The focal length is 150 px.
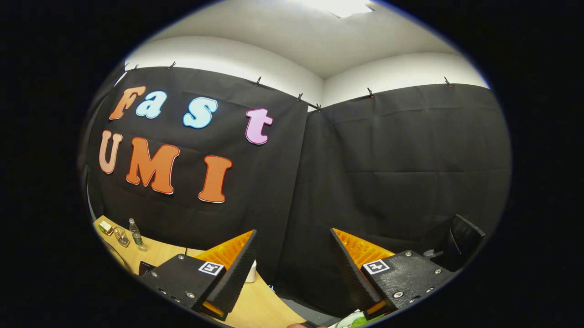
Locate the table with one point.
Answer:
(255, 305)

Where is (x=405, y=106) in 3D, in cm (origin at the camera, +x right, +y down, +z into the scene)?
(58.3, -35.5, 51.8)

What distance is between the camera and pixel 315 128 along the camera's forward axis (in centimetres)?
106.5

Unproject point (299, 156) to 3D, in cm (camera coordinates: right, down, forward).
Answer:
(5.6, -9.4, 109.3)

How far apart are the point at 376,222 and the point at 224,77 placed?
1340 millimetres

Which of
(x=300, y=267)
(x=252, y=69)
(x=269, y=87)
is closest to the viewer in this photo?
(x=300, y=267)

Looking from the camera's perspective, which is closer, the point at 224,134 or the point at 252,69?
the point at 224,134

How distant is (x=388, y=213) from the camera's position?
503 mm

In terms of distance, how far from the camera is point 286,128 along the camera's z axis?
3.303 ft

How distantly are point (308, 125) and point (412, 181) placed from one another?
2.951 ft

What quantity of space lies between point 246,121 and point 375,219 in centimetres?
93.6

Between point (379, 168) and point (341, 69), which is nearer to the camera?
point (379, 168)

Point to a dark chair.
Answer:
(463, 241)

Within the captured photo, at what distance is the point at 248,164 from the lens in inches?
33.63

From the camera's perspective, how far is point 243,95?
834mm

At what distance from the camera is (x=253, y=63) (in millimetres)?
1520

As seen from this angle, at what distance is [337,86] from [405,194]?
2168mm

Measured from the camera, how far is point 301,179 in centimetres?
101.9

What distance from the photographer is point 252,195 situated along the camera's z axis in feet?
2.81
